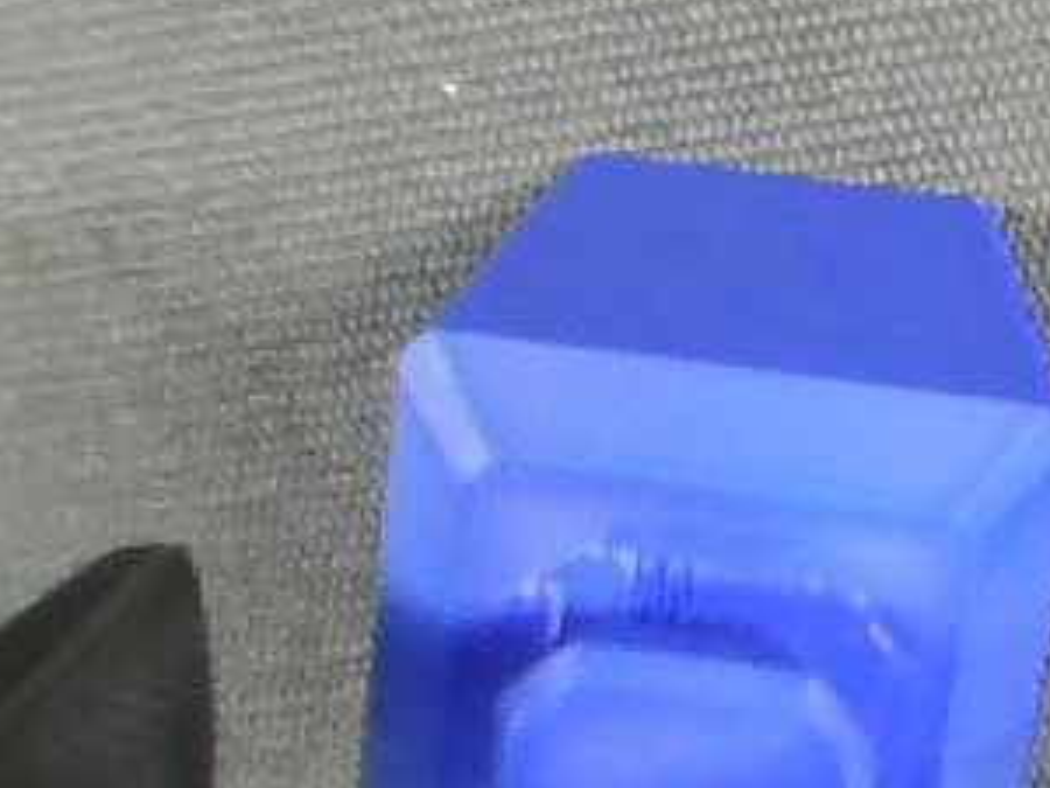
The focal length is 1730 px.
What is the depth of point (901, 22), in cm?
18.8
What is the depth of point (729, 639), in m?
0.114
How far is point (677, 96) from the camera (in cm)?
19.1
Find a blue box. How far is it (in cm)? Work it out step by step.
Pixel: (729, 488)
Endpoints: (384, 548), (1048, 630)
Size in the image = sqrt((1048 - 384)^2 + (630 - 548)^2) = 669 px
Actual size: about 4.8 cm
Distance = focal length * actual size / size in the image = 1730 * 4.8 / 669 = 12.4 cm
